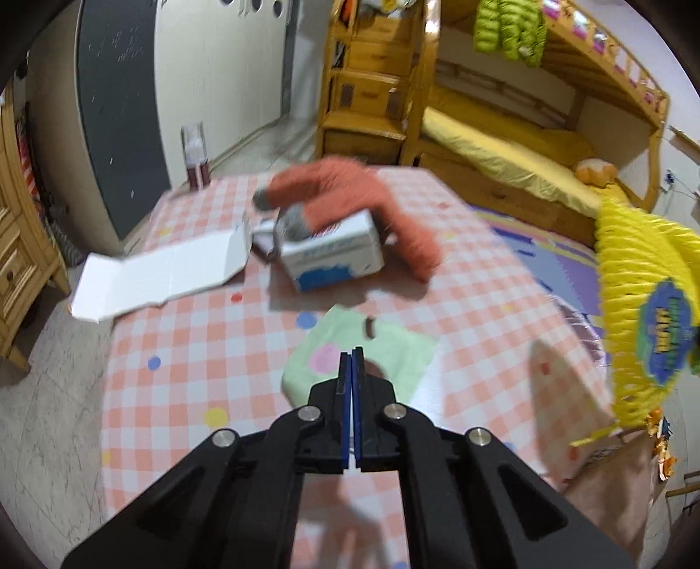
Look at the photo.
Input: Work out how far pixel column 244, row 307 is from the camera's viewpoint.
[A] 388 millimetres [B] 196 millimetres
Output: B
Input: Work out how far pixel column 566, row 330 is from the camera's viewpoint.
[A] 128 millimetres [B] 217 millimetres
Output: B
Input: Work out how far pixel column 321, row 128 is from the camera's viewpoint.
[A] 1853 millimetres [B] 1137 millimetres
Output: B
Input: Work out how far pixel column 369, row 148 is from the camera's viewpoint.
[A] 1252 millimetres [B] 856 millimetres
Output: A
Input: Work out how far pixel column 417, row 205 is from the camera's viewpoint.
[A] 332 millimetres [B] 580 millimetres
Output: A
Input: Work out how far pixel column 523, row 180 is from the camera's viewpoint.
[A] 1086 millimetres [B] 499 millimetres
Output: A
